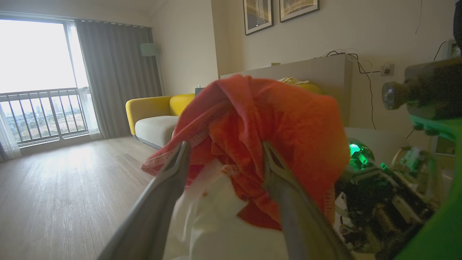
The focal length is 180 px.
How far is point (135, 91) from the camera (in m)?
3.256
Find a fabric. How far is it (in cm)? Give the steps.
Pixel: (122, 74)
Edges: (88, 80), (156, 65)
Size in the image = √((156 − 88)² + (80 − 65)²) = 70 px
True size ≈ 115.1 cm
Depth = focal length × true size / size in the image = 180 × 115.1 / 70 = 296.0 cm
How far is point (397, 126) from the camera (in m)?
1.317
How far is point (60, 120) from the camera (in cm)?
266.9
